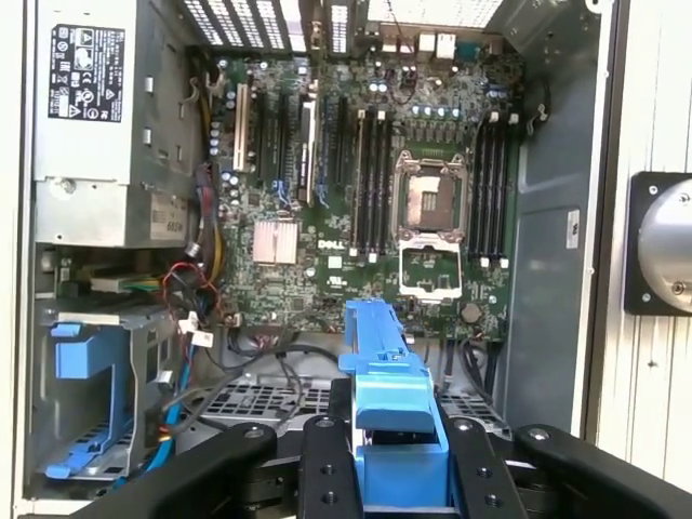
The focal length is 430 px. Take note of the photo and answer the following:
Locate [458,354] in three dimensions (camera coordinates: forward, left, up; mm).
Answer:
(475, -126, -98)

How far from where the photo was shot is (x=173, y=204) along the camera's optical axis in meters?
0.384

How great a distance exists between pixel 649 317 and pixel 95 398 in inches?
23.56

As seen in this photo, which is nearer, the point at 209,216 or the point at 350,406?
the point at 350,406

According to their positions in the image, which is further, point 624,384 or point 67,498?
point 624,384

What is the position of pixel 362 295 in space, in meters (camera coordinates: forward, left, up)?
(0.455, -0.018, -0.032)

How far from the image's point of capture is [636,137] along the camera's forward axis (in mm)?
483

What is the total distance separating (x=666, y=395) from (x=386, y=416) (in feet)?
1.812

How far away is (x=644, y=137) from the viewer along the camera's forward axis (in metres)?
0.483

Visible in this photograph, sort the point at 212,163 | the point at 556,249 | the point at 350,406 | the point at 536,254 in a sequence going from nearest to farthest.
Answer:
the point at 350,406 → the point at 556,249 → the point at 536,254 → the point at 212,163

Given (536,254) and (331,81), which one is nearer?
(536,254)

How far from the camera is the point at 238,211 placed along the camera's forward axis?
45.0cm

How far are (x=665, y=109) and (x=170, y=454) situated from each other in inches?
24.25

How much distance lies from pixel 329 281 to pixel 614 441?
38.6 cm

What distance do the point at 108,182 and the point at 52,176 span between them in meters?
0.040

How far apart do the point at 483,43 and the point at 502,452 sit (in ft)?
1.418

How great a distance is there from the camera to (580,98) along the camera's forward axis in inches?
13.39

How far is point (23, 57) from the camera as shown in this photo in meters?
0.292

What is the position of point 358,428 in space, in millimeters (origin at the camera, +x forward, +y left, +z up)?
(108, -3, -41)

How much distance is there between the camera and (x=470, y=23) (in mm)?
400

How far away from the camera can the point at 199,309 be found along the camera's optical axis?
40.3 cm

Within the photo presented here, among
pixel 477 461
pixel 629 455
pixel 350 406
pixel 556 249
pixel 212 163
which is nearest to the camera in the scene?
pixel 477 461

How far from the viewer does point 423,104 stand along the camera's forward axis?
447 millimetres
